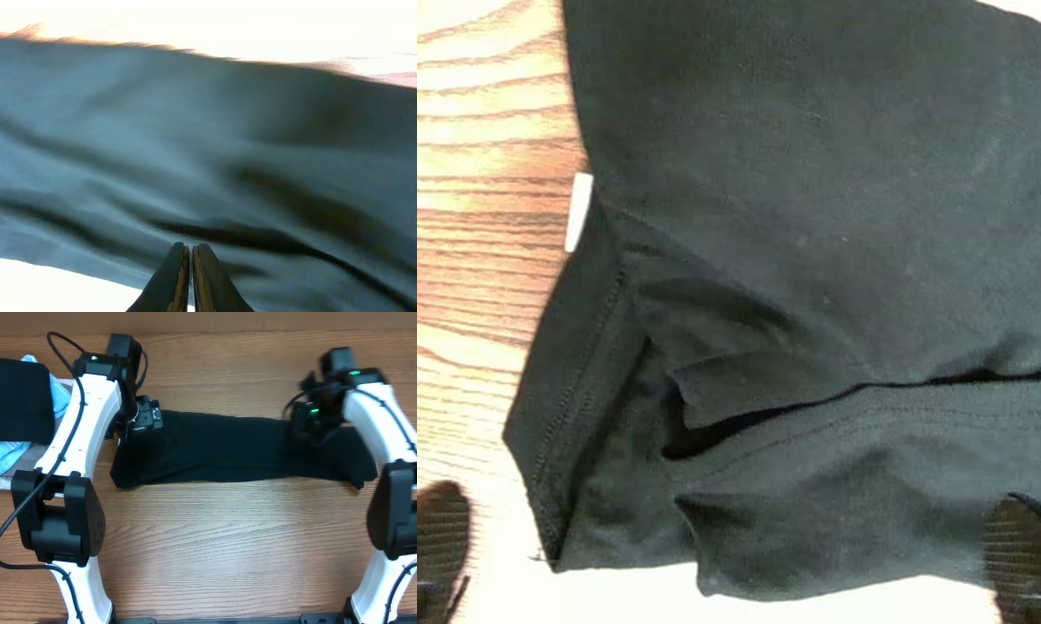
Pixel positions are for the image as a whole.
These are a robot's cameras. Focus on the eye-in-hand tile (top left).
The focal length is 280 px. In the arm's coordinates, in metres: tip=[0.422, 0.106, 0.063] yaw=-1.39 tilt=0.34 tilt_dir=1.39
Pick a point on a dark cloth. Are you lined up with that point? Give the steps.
Dark cloth: pixel (174, 157)
Where the gripper would land: (229, 180)
Error right in the picture: about -0.034 m
Error up in the picture: about 0.010 m
Picture right, in the arm's axes = (cos(yaw), sin(yaw)) = (cos(-1.39), sin(-1.39)) = (0.180, -0.984)
Picture up, in the arm's axes = (-sin(yaw), cos(yaw)) = (0.984, 0.180)
Move = error right * picture right + error up * picture up = -0.034 * (0.180, -0.984) + 0.010 * (0.984, 0.180) = (0.004, 0.035) m
Target = tip + move = (0.422, 0.106) + (0.004, 0.035) = (0.426, 0.141) m
Length of the move = sqrt(0.004^2 + 0.035^2) = 0.035 m
Lined up (within 0.02 m)? 0.035 >= 0.02, so no
